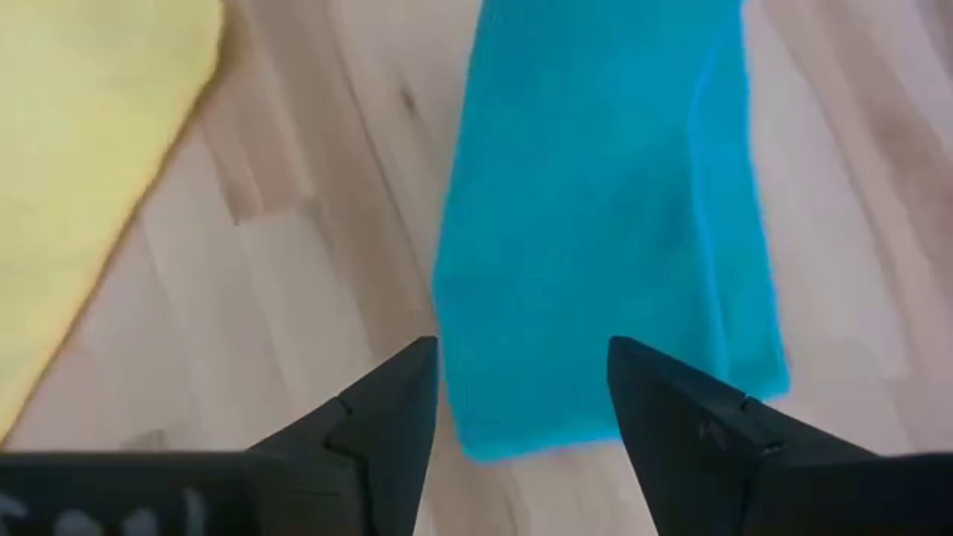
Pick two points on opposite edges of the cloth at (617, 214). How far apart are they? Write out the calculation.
True size ≈ 15.1 cm
Endpoints: (442, 237), (755, 196)
Size in the image = √((755 - 442)² + (237 - 196)²) = 316 px
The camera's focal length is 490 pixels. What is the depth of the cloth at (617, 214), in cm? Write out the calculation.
Depth = focal length × true size / size in the image = 490 × 15.1 / 316 = 23.4 cm
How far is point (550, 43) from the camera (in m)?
0.230
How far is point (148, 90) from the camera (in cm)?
23.9
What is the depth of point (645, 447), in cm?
8.7
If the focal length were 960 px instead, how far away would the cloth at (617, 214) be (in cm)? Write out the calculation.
Depth = focal length × true size / size in the image = 960 × 15.1 / 316 = 45.9 cm
